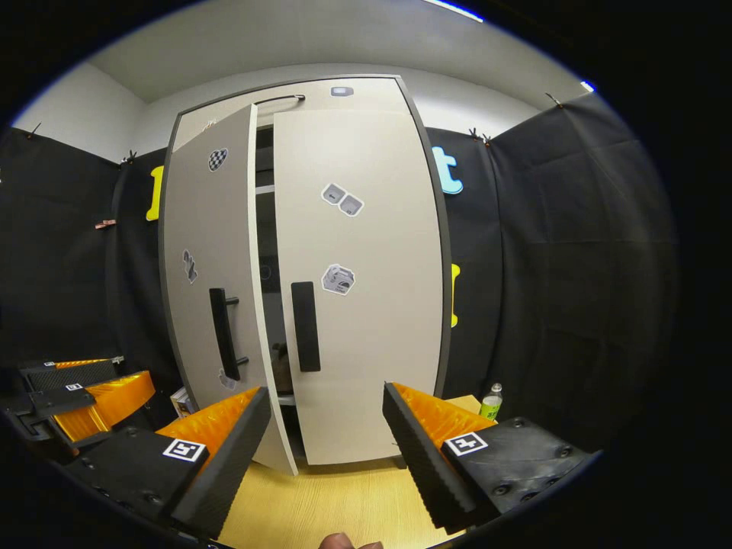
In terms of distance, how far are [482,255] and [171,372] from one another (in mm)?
1605

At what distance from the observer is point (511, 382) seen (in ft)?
3.245

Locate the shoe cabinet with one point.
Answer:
[336, 90]

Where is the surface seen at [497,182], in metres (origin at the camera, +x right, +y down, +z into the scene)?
(0.774, -0.579, 1.154)

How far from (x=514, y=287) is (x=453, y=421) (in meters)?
1.217

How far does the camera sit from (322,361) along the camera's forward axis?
365mm

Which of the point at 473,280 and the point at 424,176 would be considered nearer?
the point at 424,176

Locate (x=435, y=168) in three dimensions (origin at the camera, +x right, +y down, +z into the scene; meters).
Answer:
(0.133, -0.215, 0.394)

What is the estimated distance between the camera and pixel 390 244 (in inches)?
14.87

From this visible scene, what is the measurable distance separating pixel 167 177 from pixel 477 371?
155.5 centimetres

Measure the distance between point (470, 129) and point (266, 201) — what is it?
4.733 feet

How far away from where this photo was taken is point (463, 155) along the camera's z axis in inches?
45.21

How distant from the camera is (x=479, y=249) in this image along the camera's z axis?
1141 millimetres

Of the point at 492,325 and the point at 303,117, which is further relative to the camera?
the point at 492,325

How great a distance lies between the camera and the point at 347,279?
368 millimetres

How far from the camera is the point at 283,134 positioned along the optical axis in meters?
0.347

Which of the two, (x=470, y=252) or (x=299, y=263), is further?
(x=470, y=252)

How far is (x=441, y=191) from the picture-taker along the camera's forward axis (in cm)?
39.5
